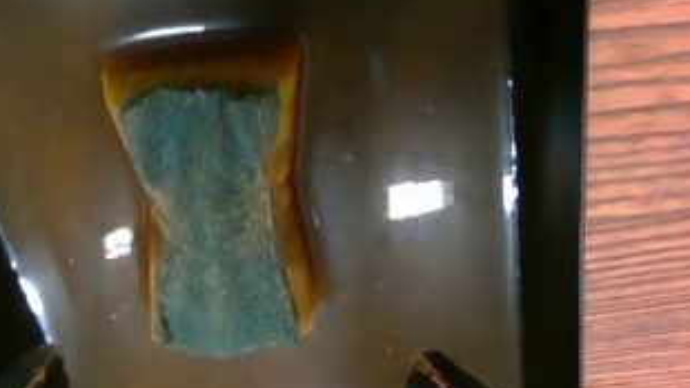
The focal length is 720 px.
Prompt: Give me the range from the camera to the spot at column 432, row 85. Use a full sentence.
Response: The spot at column 432, row 85 appears at a camera distance of 21.8 centimetres.

Prompt: How much is the distance from the spot at column 450, row 297 to the spot at column 412, row 224? Use a full sentence.
Response: The direct distance between the spot at column 450, row 297 and the spot at column 412, row 224 works out to 3.5 centimetres.

Prompt: Estimate depth: the spot at column 450, row 297. Use a full sentence.
Response: The camera is separated from the spot at column 450, row 297 by 26.3 centimetres.

Prompt: Which has the larger depth value, the spot at column 642, row 195 or the spot at column 176, row 143? Use a full sentence.
Response: When the spot at column 642, row 195 and the spot at column 176, row 143 are compared by camera distance, the farther is the spot at column 642, row 195.

Prompt: what is distance of the spot at column 495, row 94 to the camera
Use a full sentence.
Response: The spot at column 495, row 94 lies at roughly 22.1 centimetres from the camera.

